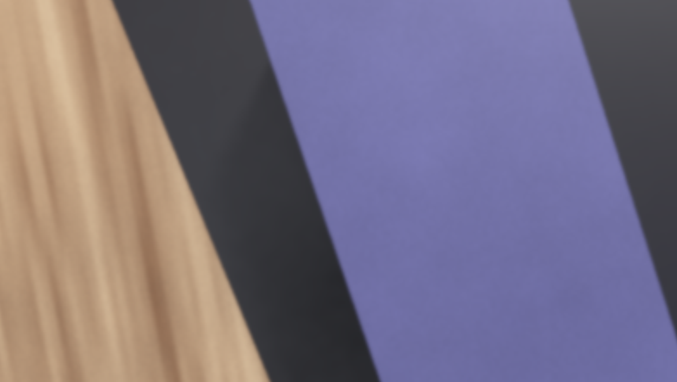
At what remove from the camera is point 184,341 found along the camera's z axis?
0.706 feet

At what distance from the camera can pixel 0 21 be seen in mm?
220

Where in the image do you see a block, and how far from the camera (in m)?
(506, 298), 0.169 m

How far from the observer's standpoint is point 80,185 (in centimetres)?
21.8

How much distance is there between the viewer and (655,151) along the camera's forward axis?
8.18 inches

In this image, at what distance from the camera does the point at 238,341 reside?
0.21 meters

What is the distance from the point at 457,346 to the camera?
0.17m

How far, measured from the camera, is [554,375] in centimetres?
16.8
